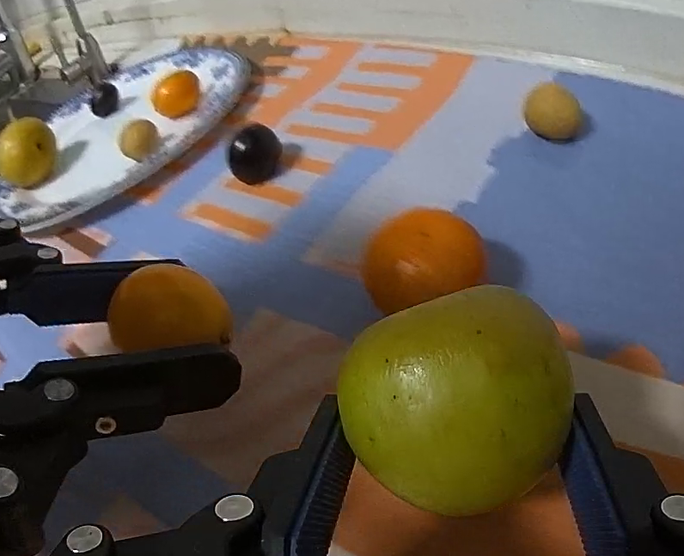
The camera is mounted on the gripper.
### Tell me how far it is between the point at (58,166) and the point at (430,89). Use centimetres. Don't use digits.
twenty-seven centimetres

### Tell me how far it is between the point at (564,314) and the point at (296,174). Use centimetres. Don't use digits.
fifteen centimetres

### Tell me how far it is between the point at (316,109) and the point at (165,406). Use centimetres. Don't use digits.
twenty-two centimetres

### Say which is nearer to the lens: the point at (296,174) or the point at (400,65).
the point at (296,174)

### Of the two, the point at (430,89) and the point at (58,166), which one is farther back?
the point at (58,166)

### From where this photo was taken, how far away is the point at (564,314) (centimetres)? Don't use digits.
seventeen centimetres

